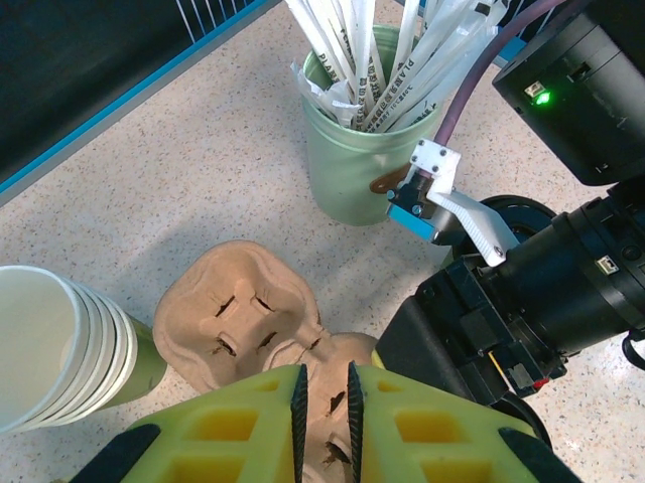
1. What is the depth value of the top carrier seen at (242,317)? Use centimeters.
31.8 centimeters
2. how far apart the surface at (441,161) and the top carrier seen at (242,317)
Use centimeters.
19.9 centimeters
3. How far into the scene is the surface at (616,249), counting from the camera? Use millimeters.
154 millimeters
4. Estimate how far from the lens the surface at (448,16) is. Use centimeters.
24.6 centimeters
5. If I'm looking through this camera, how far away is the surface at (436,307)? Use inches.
7.5 inches
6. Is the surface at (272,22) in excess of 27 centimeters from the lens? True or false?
True
